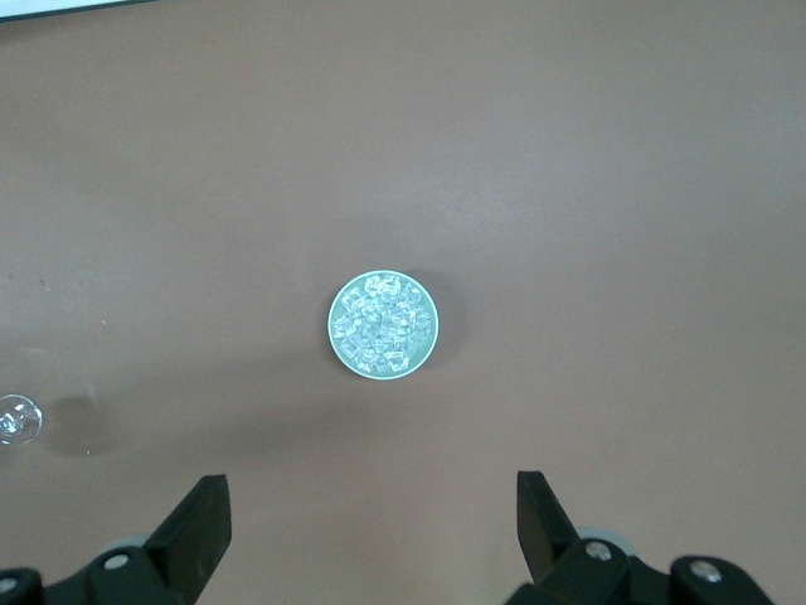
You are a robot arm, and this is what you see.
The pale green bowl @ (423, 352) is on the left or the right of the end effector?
right

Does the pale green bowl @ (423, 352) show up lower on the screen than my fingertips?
no

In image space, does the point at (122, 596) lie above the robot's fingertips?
no

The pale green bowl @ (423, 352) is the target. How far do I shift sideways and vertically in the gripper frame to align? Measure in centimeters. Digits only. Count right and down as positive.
(3.7, 5.0)

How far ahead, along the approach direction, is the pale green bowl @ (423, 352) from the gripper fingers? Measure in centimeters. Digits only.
43.5

